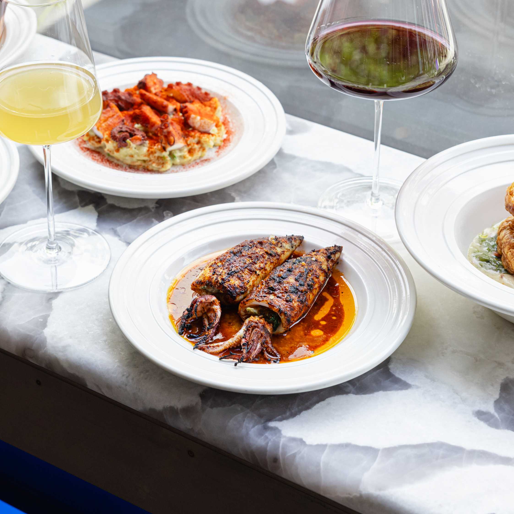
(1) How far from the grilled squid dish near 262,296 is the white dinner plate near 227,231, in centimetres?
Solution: 8.9 centimetres
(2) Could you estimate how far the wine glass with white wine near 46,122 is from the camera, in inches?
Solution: 33.7 inches
